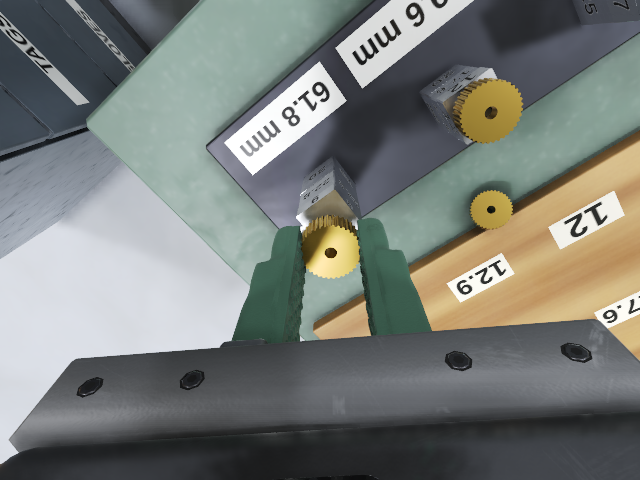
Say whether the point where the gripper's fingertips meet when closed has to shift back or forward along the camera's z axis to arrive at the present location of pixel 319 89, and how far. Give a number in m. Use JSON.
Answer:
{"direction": "forward", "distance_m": 0.048}

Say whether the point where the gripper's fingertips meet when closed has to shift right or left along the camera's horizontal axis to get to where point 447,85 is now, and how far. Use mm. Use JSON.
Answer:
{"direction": "right", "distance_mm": 59}

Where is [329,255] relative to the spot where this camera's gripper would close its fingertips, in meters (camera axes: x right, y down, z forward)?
(-0.001, 0.006, -0.006)

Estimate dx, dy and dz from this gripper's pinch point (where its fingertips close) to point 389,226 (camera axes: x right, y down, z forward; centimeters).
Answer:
(4.6, -1.1, 10.6)

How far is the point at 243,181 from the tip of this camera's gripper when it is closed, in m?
0.101

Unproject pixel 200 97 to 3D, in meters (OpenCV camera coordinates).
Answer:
(-0.075, -0.089, 0.231)

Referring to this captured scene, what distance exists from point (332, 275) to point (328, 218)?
0.083 ft

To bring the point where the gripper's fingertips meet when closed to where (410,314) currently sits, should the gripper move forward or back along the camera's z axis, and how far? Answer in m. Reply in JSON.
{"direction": "back", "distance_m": 0.065}

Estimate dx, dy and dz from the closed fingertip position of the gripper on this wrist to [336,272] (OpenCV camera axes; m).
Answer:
(0.002, 0.013, -0.004)

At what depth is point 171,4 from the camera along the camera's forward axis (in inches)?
33.70

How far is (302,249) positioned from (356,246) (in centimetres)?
2.3

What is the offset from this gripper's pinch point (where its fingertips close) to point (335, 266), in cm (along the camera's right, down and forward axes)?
(0.2, 1.0, -0.6)

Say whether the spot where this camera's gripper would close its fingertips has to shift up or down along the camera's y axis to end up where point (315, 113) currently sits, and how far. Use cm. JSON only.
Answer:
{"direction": "up", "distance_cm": 7.6}

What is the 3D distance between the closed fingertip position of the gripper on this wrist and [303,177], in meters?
0.085

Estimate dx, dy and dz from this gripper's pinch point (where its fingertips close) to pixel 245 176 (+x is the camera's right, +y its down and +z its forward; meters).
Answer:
(-0.053, -0.042, 0.074)

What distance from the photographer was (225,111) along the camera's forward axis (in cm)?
23.4

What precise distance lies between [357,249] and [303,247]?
0.074 ft

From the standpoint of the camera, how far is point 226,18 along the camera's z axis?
211 mm

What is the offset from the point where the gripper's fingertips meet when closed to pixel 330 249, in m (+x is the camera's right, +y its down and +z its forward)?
(0.000, 0.003, -0.001)

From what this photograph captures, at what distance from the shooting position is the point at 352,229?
0.502ft
